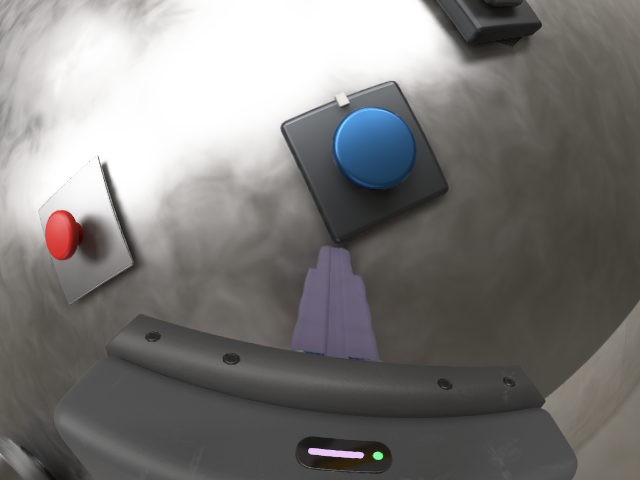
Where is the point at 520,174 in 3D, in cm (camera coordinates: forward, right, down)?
(21.1, 18.2, -6.0)

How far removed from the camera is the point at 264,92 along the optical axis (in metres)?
0.202

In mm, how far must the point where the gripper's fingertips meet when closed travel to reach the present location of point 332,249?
14

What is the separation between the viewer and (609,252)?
21.9 centimetres

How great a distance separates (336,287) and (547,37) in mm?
376

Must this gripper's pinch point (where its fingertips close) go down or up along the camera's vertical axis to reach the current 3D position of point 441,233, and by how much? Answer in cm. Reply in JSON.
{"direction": "up", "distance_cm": 2.2}

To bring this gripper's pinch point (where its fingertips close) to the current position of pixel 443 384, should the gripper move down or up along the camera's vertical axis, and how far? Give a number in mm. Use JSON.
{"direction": "down", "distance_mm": 23}

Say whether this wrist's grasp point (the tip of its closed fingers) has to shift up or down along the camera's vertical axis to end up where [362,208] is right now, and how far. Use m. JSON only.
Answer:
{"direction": "up", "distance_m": 0.039}

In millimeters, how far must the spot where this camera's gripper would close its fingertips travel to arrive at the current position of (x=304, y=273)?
23

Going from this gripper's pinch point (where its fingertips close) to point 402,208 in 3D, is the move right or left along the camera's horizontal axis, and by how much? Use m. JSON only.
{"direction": "right", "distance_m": 0.050}

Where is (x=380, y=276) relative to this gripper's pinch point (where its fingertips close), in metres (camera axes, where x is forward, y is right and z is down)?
(0.007, 0.037, 0.011)

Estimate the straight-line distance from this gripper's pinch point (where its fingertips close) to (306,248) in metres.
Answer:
0.022

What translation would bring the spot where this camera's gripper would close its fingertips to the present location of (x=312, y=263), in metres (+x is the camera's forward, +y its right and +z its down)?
(0.005, -0.015, 0.001)

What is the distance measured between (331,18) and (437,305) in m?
0.263

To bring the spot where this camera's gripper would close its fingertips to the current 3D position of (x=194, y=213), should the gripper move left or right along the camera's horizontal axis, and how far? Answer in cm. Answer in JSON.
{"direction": "left", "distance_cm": 10.7}

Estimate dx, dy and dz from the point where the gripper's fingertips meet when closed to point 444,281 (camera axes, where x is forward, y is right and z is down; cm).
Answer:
(0.8, 9.2, 1.7)

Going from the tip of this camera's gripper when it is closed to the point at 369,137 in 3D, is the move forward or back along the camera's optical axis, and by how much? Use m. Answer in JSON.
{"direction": "back", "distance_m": 0.038}

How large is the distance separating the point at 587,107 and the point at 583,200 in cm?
12.0

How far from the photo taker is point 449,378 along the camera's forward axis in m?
0.070

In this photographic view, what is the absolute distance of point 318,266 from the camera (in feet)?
0.549
